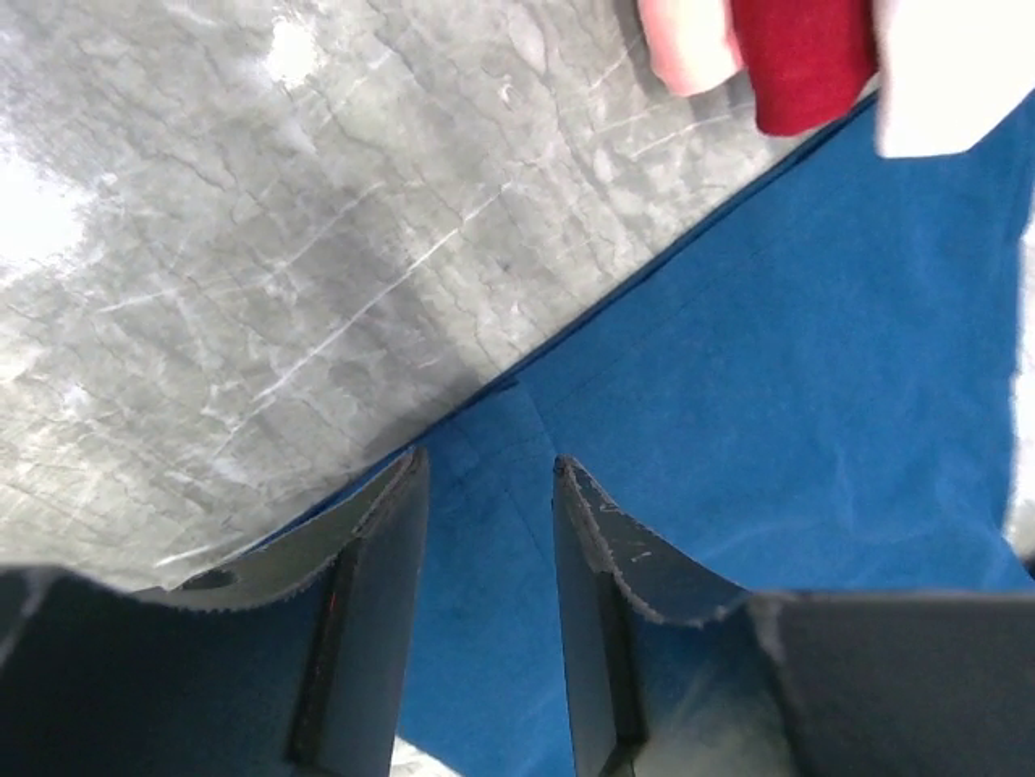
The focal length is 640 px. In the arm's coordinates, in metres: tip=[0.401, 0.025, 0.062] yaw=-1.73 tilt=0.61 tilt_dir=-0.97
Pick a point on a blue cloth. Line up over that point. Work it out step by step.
Blue cloth: at (788, 397)
Where the gripper would land: (423, 385)
Offset right in the picture ~ 0.149 m
Offset up in the picture ~ -0.034 m
Picture right, in the arm's axes = (cos(yaw), sin(yaw)) = (cos(-1.73), sin(-1.73)) = (-0.159, -0.987)
Picture up, in the arm's axes = (-sin(yaw), cos(yaw)) = (0.987, -0.159)
Move = offset right * picture right + offset up * picture up = 0.149 * (-0.159, -0.987) + (-0.034) * (0.987, -0.159) = (-0.057, -0.142) m
Goal = tip + move = (0.401, 0.025) + (-0.057, -0.142) = (0.344, -0.117) m
Length of the move = sqrt((-0.057)**2 + (-0.142)**2) = 0.153 m
Lined up to begin with (within 0.02 m)? 0.153 >= 0.02, so no
